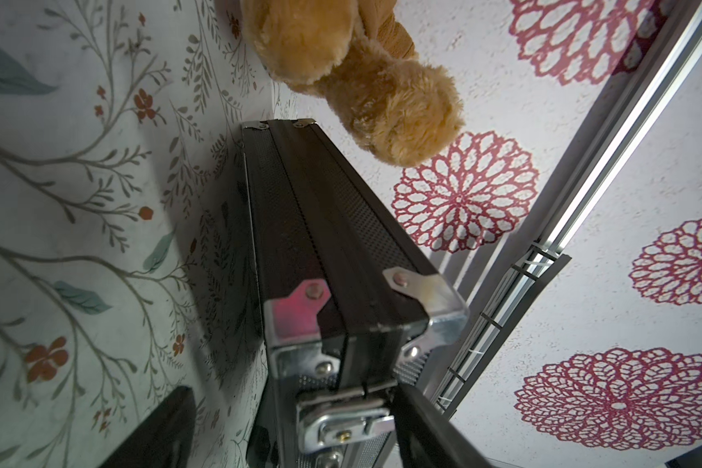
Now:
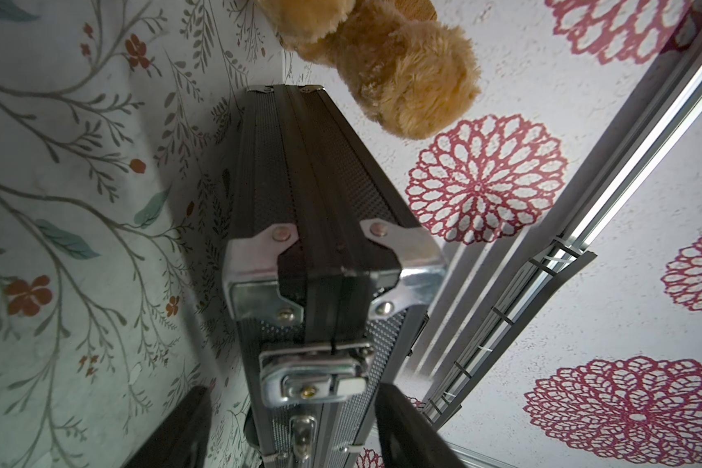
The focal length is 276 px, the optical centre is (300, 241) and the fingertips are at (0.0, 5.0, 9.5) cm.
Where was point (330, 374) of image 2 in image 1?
[364, 417]
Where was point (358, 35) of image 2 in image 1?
[347, 72]
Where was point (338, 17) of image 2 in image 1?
[333, 62]
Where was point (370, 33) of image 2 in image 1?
[360, 71]
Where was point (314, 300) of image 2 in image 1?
[352, 353]
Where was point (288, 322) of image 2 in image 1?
[325, 374]
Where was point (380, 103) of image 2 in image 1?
[372, 136]
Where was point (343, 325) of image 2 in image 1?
[374, 370]
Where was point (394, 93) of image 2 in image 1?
[385, 127]
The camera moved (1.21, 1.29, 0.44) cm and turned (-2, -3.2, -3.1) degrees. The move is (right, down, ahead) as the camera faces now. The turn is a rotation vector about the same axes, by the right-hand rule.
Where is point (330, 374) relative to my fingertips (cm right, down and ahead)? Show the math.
Same point in image 1: (364, 417)
Lens distortion: small, but non-square pixels can throw off triangulation
Estimated depth ≈ 8.9 cm
Right of the camera ≈ 1.0 cm
Down from the camera ≈ 4.0 cm
Offset = (right, down, depth) - fingertips = (1.0, 4.0, 8.9) - (0.0, 5.0, 9.5) = (1.0, -1.0, -0.6) cm
Between the fingers? maybe
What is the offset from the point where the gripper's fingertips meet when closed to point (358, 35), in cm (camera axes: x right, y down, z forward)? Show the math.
Same point in image 1: (347, 72)
Lens distortion: small, but non-square pixels can throw off triangulation
Estimated depth ≈ 19.1 cm
Right of the camera ≈ 4.1 cm
Down from the camera ≈ -13.4 cm
Offset = (right, down, depth) - fingertips = (4.1, -13.4, 19.1) - (0.0, 5.0, 9.5) = (4.1, -18.4, 9.6) cm
Between the fingers? no
